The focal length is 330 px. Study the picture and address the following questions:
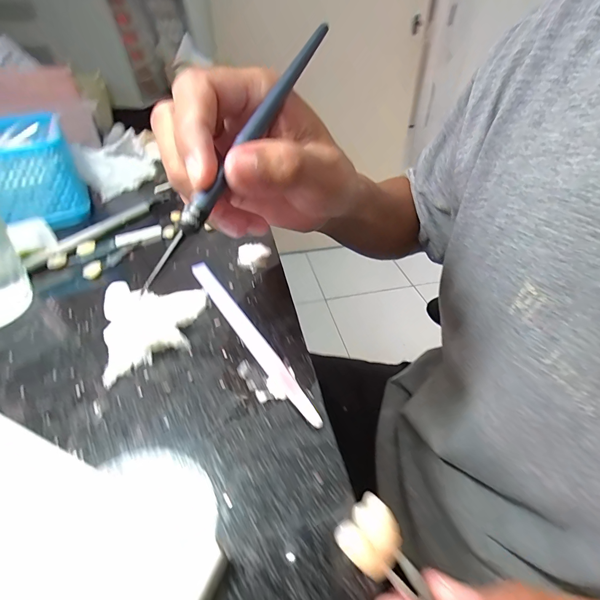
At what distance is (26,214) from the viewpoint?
0.264 meters

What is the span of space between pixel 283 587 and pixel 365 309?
135.3cm

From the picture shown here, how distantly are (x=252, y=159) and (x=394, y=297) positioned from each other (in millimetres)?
1367

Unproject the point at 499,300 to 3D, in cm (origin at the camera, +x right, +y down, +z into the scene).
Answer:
(13.0, 0.0, 21.2)

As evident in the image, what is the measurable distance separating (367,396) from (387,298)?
987 mm

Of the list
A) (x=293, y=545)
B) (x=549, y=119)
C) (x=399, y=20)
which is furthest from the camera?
(x=399, y=20)

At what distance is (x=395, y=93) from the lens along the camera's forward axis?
125.3 centimetres

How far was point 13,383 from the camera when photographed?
0.511ft

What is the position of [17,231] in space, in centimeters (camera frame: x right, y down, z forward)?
(-19.7, -4.8, 22.7)

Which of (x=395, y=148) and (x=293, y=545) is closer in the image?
(x=293, y=545)

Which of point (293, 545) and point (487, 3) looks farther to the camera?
point (487, 3)

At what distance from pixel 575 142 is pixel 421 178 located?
166 millimetres

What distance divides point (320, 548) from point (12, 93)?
60.8cm

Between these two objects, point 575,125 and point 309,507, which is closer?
point 309,507

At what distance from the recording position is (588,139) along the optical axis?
0.530 feet

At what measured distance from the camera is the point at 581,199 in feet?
0.525

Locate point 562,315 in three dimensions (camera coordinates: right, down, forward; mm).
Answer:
(135, 8, 168)

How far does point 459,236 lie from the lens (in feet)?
0.899

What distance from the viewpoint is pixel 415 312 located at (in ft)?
4.692

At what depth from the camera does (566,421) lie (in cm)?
17.1

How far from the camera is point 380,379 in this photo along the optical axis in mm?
512

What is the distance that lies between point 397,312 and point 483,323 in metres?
1.247

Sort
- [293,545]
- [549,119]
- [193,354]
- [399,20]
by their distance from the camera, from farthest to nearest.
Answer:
[399,20] > [549,119] > [193,354] > [293,545]
